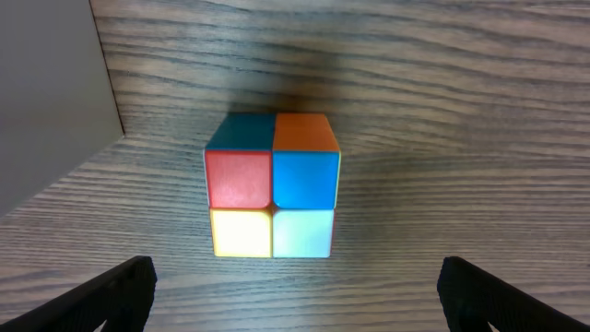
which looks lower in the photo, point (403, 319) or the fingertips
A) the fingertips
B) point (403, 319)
B
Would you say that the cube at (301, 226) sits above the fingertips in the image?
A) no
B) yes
B
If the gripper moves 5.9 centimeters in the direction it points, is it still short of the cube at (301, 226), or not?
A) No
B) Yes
A
